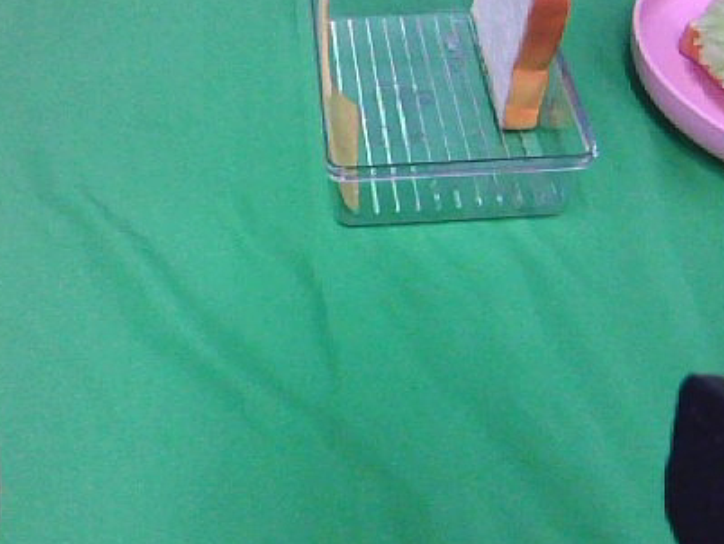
How far apart are the point at (510, 339) and the point at (364, 4) in real space, point to point in mm? Answer in a sentence.

The straight-line distance between the point at (510, 339) and the point at (364, 4) is 253 mm.

How far apart are the point at (456, 402) and the point at (377, 20) in real space, point to point in mm? Answer in a sentence.

The straight-line distance between the point at (456, 402) and the point at (377, 20) is 270 mm.

How far apart are the point at (613, 344) and the point at (231, 510) in real space, point to point in mm? Answer in a sentence.

The straight-line distance between the point at (613, 344) and the point at (231, 510) is 190 mm.

Please report how much more distance separates the camera from the point at (364, 4) than from the point at (613, 344). [mm] Answer in a sentence.

From the camera, the point at (364, 4) is more distant than the point at (613, 344) by 135 mm.

Please determine whether the point at (456, 402) is closer to the camera than the point at (377, 20).

Yes

